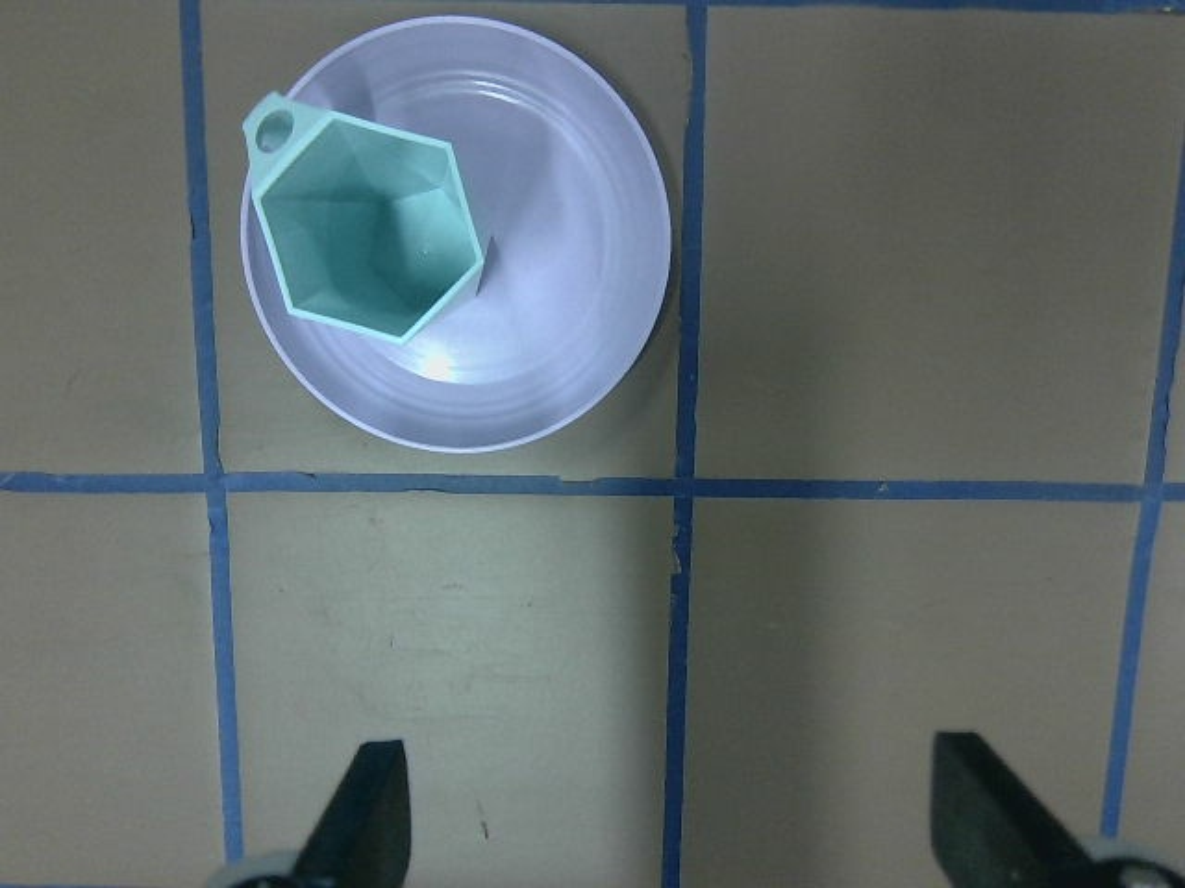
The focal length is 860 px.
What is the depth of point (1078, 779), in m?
0.470
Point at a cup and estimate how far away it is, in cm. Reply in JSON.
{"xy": [361, 230], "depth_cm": 40.7}
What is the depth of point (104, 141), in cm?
42.0
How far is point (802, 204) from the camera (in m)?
0.423
